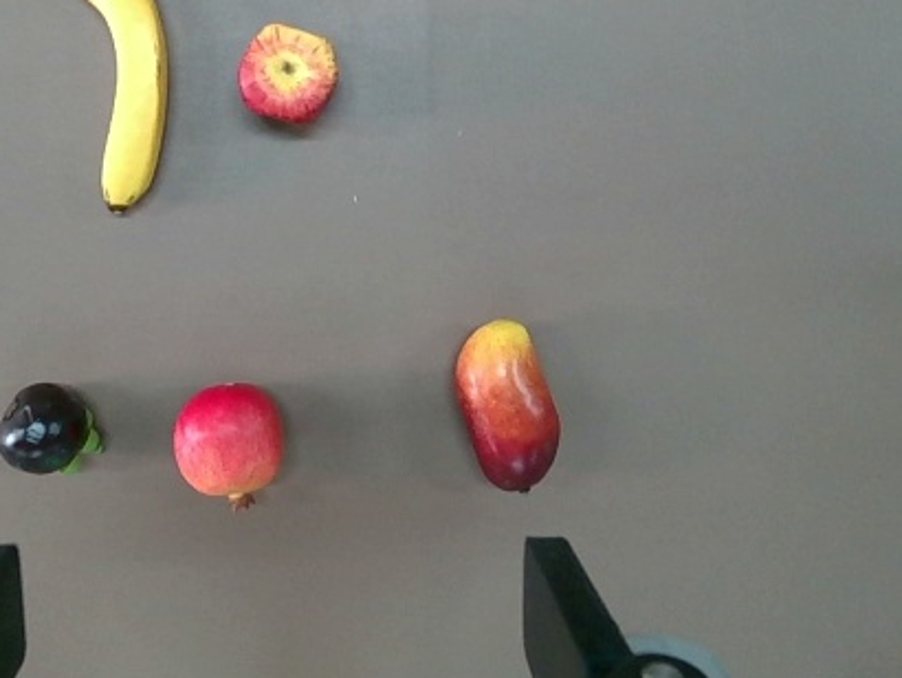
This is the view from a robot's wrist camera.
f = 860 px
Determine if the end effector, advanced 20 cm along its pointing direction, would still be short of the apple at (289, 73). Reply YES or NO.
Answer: YES
